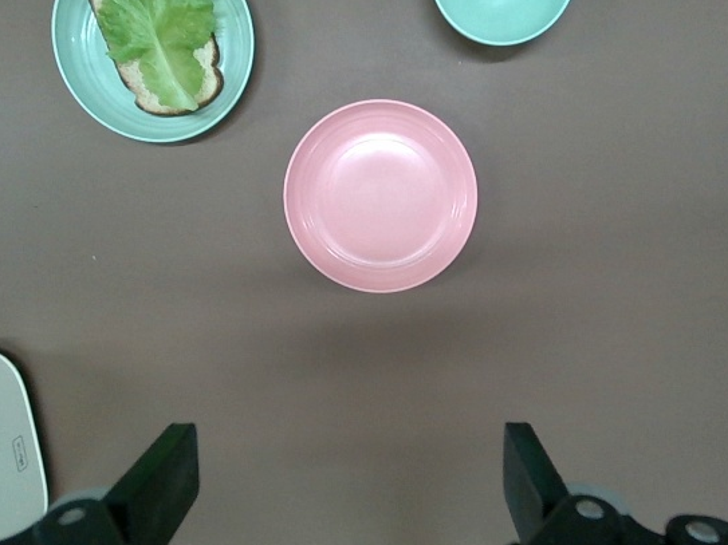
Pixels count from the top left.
**Vertical misalignment, gripper frame, to the pink plate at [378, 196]: how much and which way?**
Up by 2.9 inches.

**Is the gripper going to be short of the pink plate even after moving 24 inches in the direction it points? Answer yes or no.**
No.

**What lateral offset separates the pink plate from the gripper's fingertips?**
Right by 0.1 inches.

